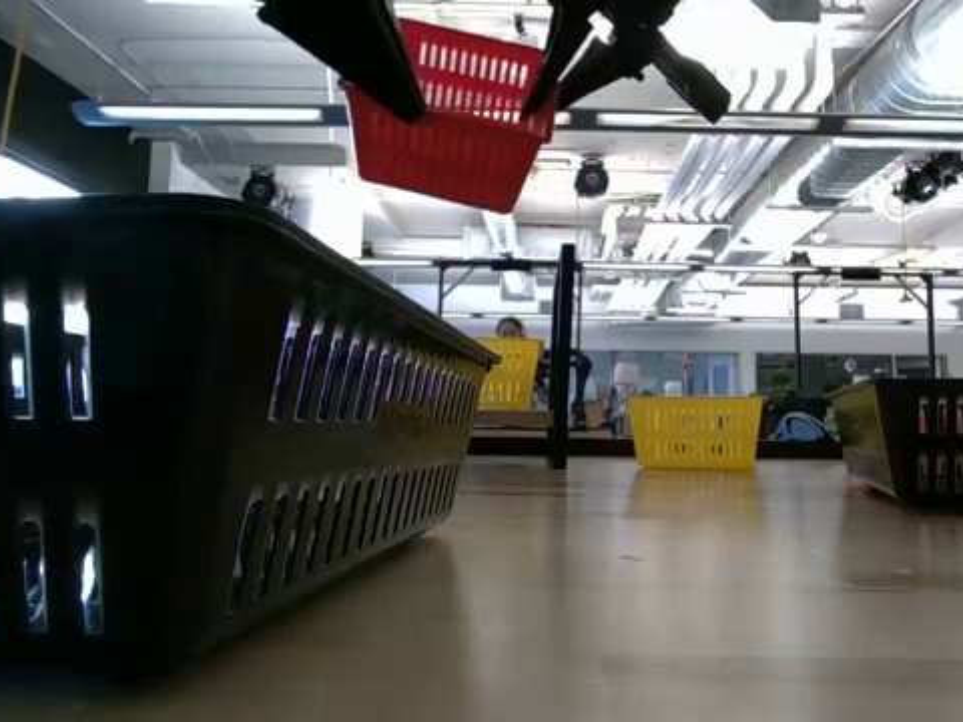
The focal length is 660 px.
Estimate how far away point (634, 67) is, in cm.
40.1
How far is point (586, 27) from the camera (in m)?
0.38
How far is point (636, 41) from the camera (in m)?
0.40
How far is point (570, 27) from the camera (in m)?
0.38
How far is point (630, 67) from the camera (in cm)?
38.9
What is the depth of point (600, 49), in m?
0.40
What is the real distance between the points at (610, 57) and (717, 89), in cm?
7.0
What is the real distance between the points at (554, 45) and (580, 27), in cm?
1.9
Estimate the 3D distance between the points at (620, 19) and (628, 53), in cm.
2.1
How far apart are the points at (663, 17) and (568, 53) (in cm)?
5.7
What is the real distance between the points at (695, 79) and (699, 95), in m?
0.01
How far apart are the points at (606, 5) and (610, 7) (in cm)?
0.3
